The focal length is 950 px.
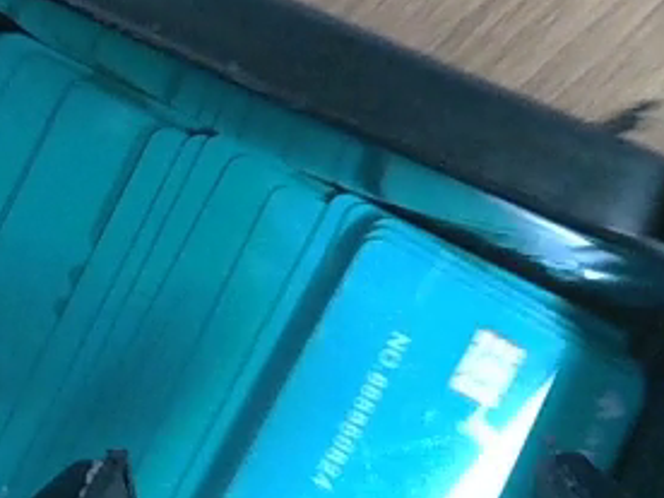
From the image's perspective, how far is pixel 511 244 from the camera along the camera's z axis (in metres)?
0.125

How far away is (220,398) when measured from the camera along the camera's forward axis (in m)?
0.153

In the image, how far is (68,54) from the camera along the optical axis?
14.6cm

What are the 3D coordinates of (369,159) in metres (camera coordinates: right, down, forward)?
(0.004, -0.010, 0.102)

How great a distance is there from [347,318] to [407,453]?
0.077 feet

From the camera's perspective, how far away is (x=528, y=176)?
0.088 meters

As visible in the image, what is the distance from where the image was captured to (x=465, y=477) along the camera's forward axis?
0.506ft

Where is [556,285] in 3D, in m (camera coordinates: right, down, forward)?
(0.036, 0.006, 0.152)

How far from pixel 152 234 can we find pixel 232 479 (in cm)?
4.1

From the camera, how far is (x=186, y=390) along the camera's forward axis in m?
0.153

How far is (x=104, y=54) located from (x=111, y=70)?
0.019 metres

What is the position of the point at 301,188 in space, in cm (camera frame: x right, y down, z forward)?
(-0.5, -1.0, 15.3)

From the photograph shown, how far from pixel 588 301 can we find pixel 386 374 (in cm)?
3.4

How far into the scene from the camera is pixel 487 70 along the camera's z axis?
6.55 inches

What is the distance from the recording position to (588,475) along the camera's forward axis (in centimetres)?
8.7

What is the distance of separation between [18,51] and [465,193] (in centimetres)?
9.0

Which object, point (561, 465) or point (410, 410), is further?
point (410, 410)

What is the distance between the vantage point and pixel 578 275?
126 millimetres

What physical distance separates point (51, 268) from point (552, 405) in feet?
0.276

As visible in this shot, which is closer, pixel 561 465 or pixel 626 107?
pixel 561 465

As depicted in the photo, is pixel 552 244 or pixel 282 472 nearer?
pixel 552 244
